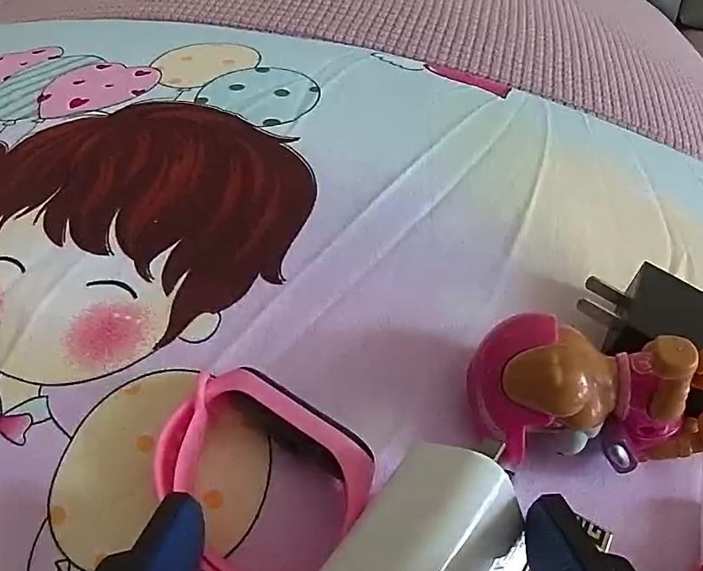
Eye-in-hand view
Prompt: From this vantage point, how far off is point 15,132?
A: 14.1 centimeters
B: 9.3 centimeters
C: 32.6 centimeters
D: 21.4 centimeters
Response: D

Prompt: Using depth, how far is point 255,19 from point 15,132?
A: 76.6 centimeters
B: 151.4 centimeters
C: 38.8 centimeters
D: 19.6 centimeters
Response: D

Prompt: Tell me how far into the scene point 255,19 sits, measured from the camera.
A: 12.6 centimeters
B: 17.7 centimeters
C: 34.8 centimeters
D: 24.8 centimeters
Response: C

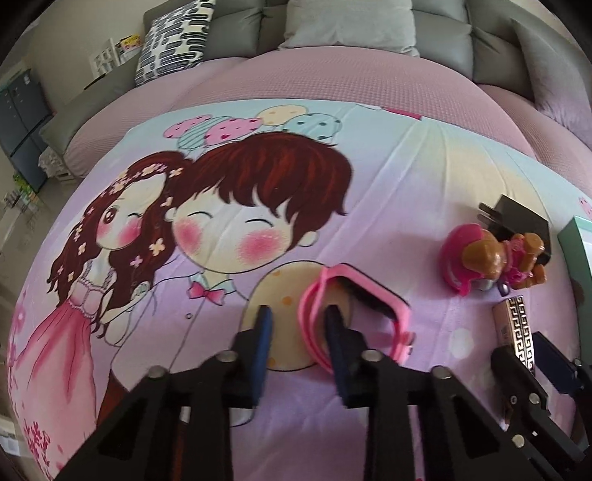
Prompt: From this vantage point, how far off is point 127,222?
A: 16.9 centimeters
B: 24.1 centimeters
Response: A

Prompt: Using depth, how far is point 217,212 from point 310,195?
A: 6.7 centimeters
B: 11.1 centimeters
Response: A

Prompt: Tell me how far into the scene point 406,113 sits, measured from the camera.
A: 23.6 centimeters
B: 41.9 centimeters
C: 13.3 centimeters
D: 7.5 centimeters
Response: A

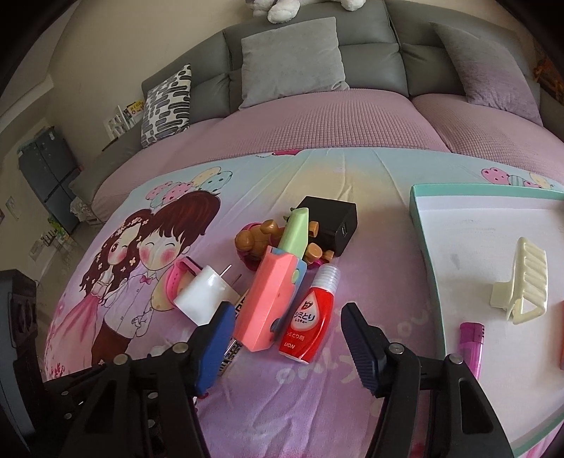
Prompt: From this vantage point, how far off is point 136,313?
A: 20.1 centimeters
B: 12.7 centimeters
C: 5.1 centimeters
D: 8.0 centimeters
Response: A

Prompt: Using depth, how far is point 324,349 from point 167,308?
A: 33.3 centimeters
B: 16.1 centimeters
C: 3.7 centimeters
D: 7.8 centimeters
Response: B

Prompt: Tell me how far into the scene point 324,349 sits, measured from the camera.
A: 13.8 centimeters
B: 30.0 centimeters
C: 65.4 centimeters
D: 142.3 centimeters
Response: A

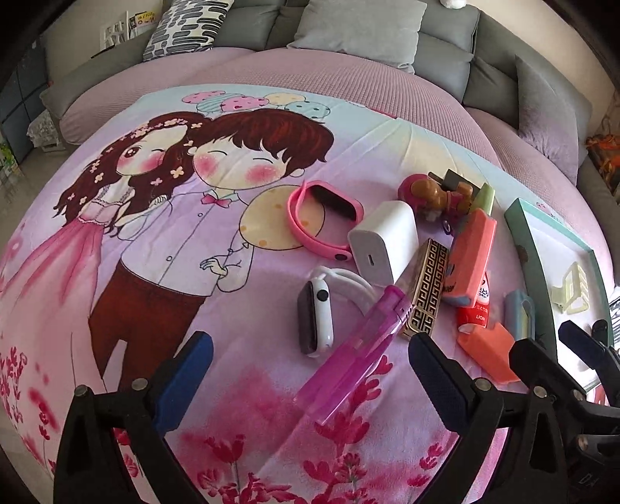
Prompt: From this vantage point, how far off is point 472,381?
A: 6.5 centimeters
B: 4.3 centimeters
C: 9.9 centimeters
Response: A

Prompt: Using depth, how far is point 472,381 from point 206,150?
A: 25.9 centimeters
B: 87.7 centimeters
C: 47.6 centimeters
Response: A

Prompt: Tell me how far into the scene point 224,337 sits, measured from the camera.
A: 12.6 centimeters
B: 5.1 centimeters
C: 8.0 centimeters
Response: A

